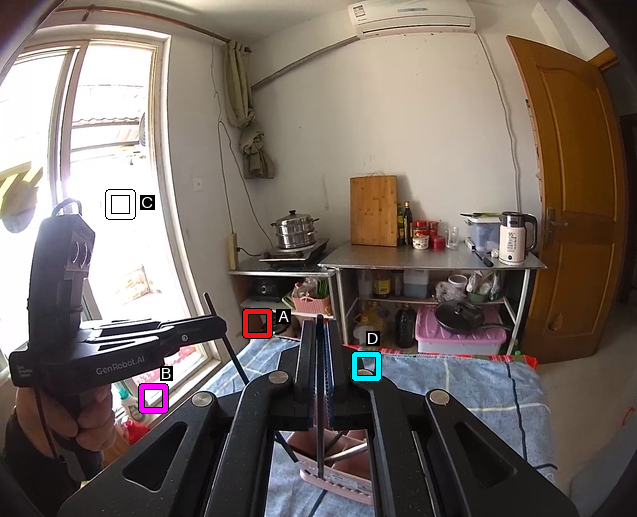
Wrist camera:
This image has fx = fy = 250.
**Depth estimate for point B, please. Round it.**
4 feet

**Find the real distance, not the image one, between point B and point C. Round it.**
9 feet

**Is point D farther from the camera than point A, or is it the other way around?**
Point A

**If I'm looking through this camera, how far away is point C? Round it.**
8 feet

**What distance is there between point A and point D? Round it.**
4 feet

